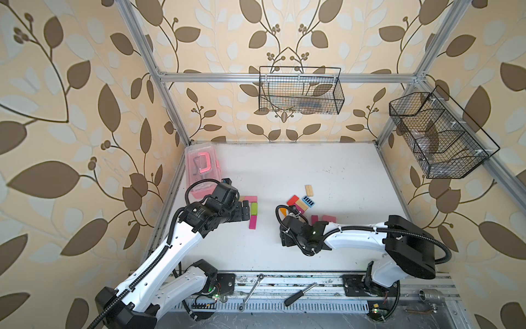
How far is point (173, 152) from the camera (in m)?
1.07
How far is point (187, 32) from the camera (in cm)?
81.3
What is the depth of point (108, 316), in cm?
41.7
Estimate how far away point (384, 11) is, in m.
0.75
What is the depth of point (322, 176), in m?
1.09
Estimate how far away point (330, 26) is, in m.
0.79
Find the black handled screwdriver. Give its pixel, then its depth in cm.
(301, 294), 72.6 cm
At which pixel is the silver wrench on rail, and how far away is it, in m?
(261, 277), 0.773 m
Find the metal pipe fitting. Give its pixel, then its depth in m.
(432, 295), 0.694 m
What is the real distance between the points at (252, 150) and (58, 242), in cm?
87.0
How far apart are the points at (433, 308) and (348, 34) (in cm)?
105.1
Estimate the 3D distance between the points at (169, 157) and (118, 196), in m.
0.38
